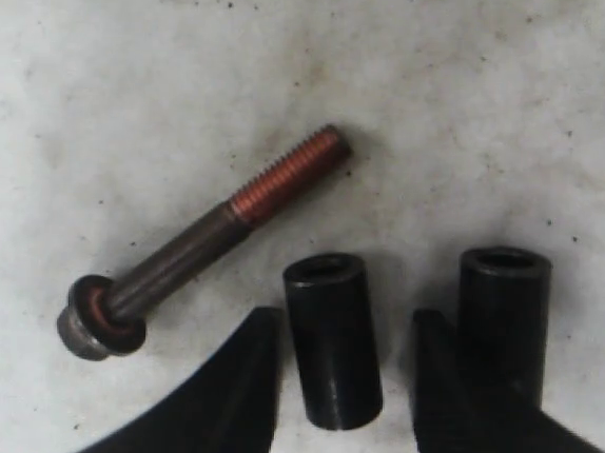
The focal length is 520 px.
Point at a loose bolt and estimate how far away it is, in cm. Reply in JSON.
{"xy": [201, 243], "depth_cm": 11.1}
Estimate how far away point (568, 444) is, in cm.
6.7
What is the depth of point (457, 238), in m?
0.12
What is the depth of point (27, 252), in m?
0.13
